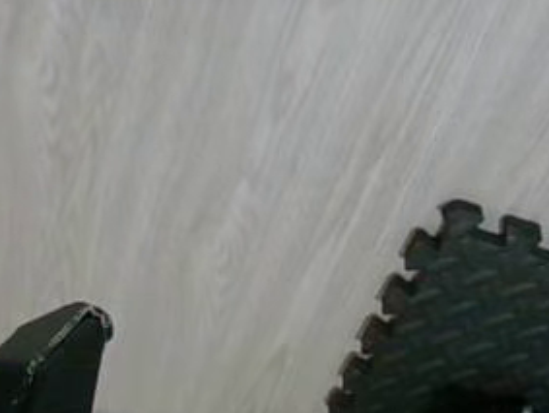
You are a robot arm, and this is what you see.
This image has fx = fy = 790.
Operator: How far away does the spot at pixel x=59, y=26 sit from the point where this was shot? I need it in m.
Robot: Close to 0.592 m.
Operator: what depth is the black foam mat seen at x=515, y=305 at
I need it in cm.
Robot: 63.0 cm.
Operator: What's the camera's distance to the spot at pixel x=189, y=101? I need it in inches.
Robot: 23.9 in.
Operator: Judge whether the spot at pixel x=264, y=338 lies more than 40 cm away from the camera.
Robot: Yes.
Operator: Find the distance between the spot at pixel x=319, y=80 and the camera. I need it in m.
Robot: I'd say 0.579 m.
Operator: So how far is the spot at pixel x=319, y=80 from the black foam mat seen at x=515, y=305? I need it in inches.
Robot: They're about 9.4 in apart.
